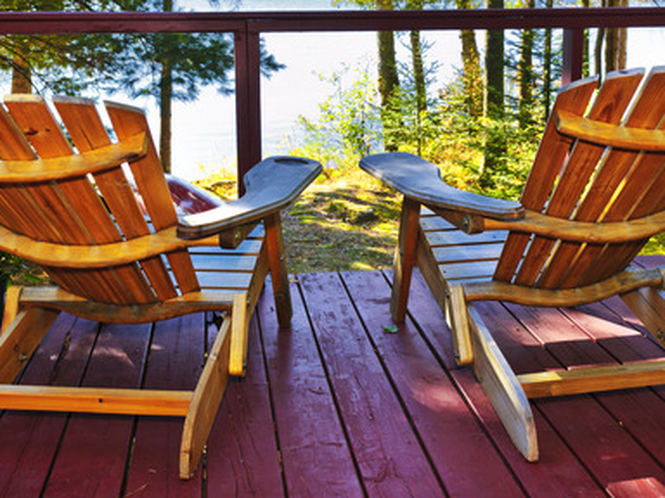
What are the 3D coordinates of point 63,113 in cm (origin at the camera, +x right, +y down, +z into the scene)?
(-55, -28, 164)

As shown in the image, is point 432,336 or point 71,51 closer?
point 432,336

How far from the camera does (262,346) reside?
8.36ft

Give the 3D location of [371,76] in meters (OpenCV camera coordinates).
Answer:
(0.54, -2.39, 11.03)

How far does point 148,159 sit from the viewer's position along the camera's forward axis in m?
1.76

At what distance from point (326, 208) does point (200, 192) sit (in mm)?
5520

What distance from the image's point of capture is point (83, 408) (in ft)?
6.33

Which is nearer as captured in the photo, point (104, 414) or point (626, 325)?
point (104, 414)

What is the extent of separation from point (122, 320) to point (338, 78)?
30.2 feet

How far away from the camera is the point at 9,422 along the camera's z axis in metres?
2.10

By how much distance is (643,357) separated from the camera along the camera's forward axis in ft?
7.93

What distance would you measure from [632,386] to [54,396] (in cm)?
141

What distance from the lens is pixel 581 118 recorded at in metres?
1.79

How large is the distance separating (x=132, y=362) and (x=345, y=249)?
4.89 m

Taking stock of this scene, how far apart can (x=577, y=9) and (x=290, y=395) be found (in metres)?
1.92

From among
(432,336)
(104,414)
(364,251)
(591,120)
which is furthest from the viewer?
(364,251)

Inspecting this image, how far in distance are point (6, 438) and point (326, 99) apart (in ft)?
31.0

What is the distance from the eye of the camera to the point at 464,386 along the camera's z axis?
7.32 feet

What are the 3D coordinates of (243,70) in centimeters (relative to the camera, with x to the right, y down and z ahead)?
(-32, -64, 286)

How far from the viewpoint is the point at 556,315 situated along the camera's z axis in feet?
9.06

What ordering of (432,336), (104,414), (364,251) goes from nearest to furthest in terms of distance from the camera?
(104,414) → (432,336) → (364,251)

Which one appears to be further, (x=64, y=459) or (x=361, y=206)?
(x=361, y=206)

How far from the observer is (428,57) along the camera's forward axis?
9.90 metres
